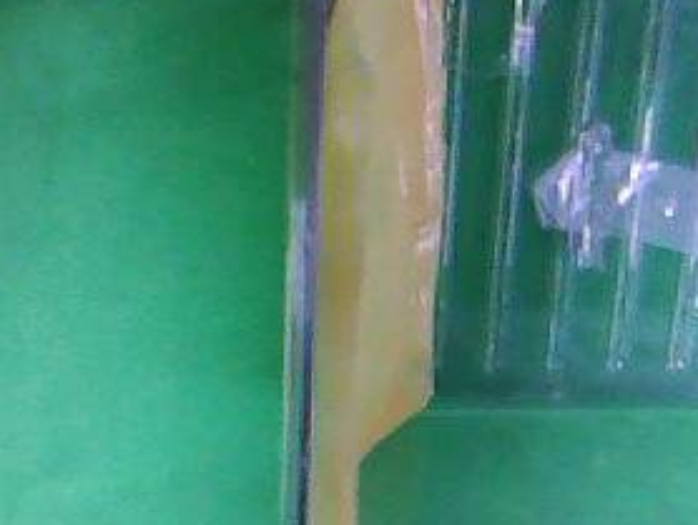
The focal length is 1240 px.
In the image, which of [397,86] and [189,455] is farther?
[189,455]

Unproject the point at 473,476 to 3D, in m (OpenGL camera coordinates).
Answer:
(0.023, -0.040, -0.235)

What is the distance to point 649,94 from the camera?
206 millimetres

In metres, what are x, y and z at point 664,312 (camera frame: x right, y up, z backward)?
(0.056, -0.009, -0.223)

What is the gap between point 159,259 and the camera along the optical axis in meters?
0.212

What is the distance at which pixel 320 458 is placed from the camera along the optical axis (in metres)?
0.154

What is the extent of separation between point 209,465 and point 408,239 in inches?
2.37

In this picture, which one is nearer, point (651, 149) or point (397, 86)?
point (397, 86)

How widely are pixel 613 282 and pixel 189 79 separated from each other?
0.082m

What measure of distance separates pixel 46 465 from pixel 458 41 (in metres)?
0.106

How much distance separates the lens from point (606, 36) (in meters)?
0.202

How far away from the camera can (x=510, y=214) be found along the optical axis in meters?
0.212

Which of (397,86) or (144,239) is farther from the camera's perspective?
(144,239)

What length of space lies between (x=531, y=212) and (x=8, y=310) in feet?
0.300

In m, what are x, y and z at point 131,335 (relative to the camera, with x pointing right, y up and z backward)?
(-0.038, -0.013, -0.217)

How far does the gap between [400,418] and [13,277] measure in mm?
71

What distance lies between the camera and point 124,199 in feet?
0.680

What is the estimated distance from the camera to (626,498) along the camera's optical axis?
0.240 meters

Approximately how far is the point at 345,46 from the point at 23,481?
0.116 m

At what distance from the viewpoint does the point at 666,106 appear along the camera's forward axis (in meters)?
0.207

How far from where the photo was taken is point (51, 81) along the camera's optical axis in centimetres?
19.8
